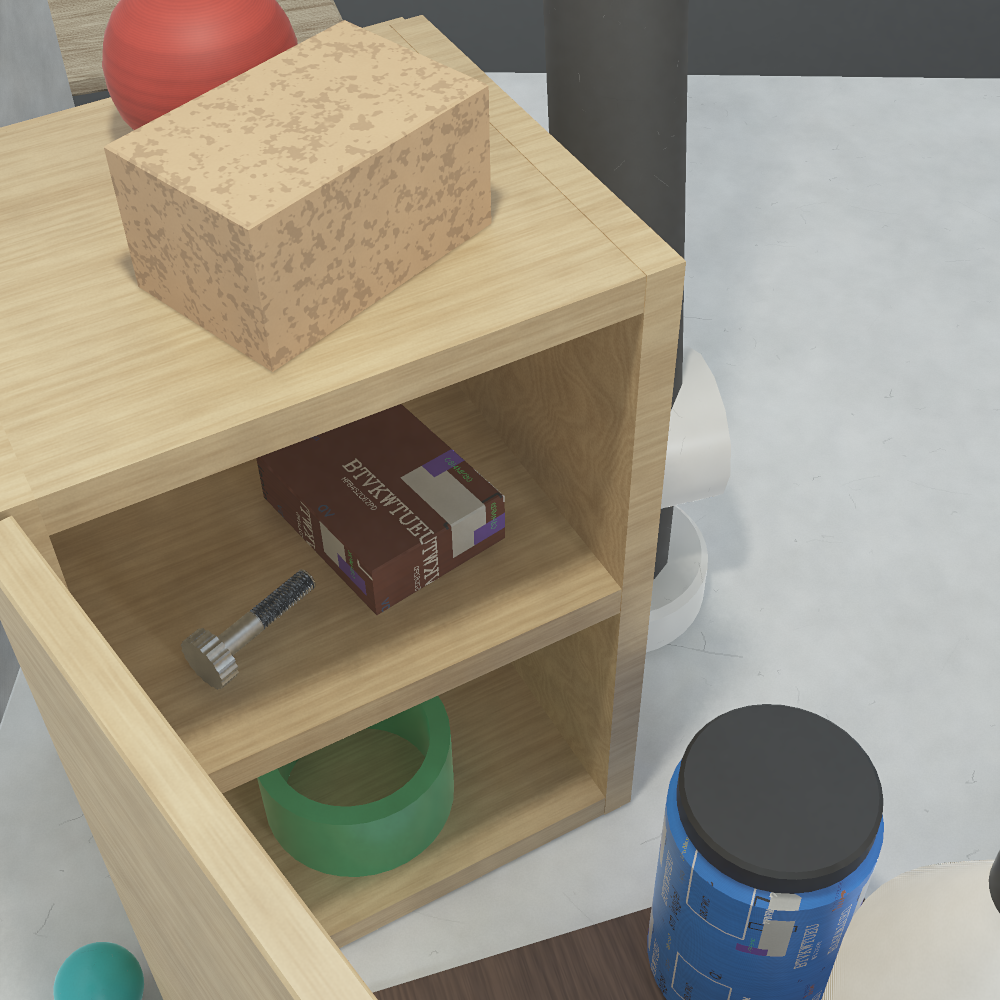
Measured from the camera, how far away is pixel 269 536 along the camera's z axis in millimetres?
614

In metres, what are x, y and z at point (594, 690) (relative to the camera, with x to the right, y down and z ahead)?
(0.045, 0.090, 0.666)

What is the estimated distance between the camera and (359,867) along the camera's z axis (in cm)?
67.5

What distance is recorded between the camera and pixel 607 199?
50.3cm

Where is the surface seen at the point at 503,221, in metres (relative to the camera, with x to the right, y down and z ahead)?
(0.001, -0.098, 0.495)

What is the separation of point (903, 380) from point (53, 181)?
61.6cm

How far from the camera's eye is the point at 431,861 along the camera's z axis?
2.252ft

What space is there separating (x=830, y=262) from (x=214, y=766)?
676mm

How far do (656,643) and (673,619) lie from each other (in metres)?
0.018

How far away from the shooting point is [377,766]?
724 millimetres

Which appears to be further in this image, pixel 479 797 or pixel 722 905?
pixel 479 797

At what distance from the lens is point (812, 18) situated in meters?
2.837

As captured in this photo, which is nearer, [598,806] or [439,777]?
[439,777]

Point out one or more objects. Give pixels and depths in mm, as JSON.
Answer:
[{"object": "bolt", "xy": [222, 649], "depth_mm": 545}, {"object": "jar", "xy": [762, 856], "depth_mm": 538}]

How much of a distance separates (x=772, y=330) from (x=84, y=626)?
70.1cm

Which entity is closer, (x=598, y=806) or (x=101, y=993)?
(x=101, y=993)

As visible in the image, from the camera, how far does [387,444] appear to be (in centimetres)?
61.3

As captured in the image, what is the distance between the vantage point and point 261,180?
417 mm
